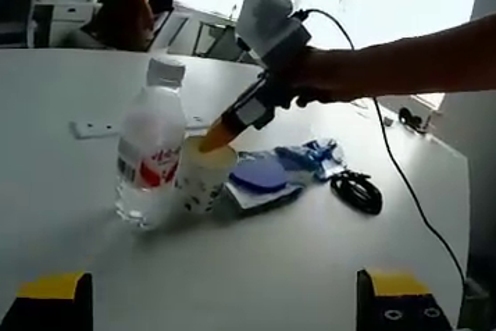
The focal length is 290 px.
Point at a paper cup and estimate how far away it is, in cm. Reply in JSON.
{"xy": [203, 175], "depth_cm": 31.2}
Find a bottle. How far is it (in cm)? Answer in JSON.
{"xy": [153, 131], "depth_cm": 24.9}
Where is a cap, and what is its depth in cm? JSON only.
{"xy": [166, 71], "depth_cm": 23.8}
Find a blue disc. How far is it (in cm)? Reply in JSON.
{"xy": [261, 175], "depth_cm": 46.1}
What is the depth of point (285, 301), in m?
0.265
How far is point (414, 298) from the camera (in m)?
0.076
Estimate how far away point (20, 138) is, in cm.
36.5
